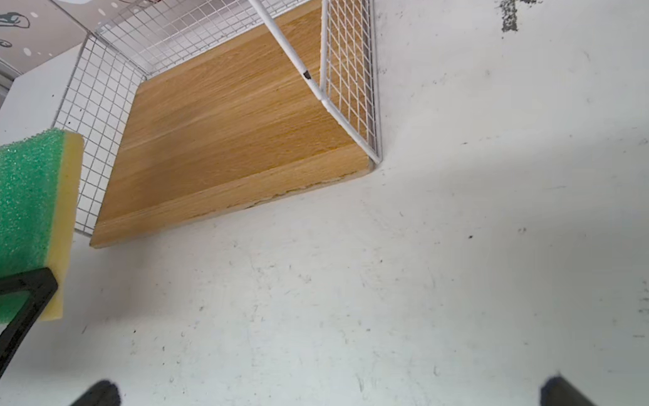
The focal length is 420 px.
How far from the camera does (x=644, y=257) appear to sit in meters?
0.202

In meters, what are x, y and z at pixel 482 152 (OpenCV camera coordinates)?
(0.098, -0.030, 0.260)

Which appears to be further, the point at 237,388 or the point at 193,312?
the point at 193,312

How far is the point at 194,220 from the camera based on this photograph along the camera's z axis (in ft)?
1.157

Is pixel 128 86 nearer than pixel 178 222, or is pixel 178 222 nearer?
pixel 178 222

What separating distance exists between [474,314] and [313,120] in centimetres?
17.1

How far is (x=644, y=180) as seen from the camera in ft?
0.694

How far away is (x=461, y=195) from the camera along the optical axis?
25.7 cm

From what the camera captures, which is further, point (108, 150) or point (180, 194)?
point (108, 150)

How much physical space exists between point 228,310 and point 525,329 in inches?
7.77

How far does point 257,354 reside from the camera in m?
0.291

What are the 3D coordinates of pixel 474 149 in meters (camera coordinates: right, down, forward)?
(0.095, -0.033, 0.263)

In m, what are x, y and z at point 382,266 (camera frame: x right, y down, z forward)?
(0.036, 0.036, 0.268)

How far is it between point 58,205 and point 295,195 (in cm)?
15.8

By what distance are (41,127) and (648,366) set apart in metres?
0.719

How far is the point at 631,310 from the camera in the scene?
0.649ft

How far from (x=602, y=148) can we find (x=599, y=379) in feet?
0.359

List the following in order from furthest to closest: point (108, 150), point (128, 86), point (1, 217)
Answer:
point (128, 86)
point (108, 150)
point (1, 217)

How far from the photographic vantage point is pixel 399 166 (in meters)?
0.286

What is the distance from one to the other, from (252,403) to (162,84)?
1.082 feet

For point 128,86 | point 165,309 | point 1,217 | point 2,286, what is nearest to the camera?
point 2,286

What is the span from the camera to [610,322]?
7.89 inches

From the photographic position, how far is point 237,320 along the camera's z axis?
31.0 cm
